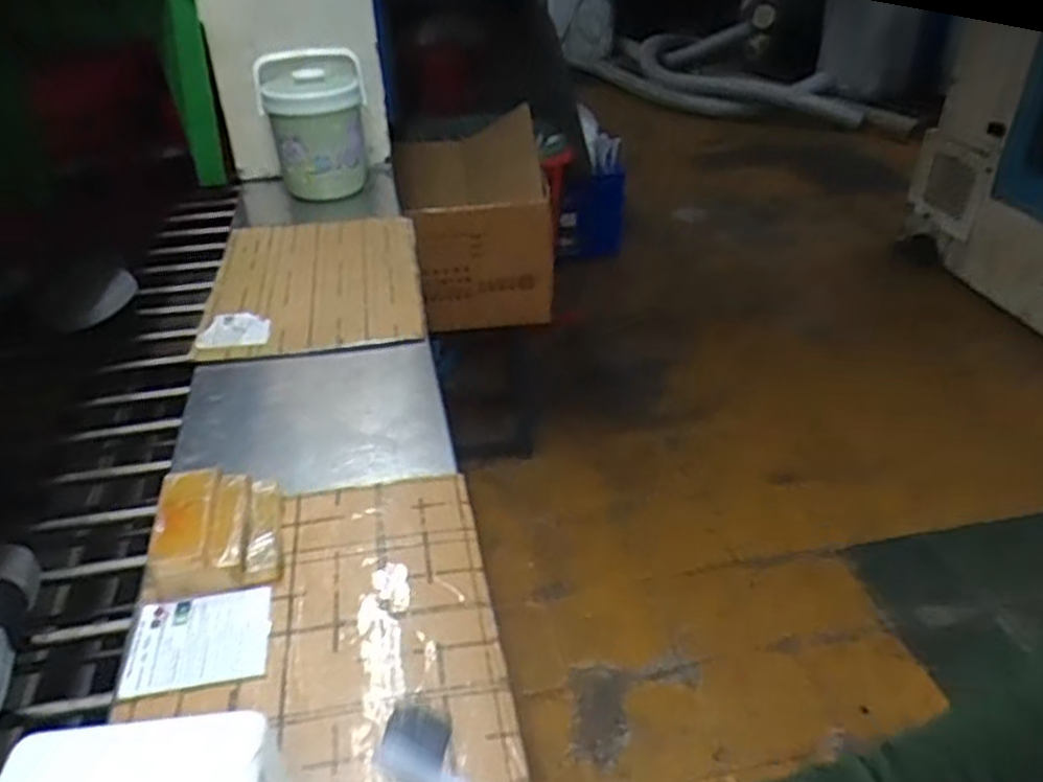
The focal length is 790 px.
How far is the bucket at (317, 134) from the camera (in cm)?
117.0
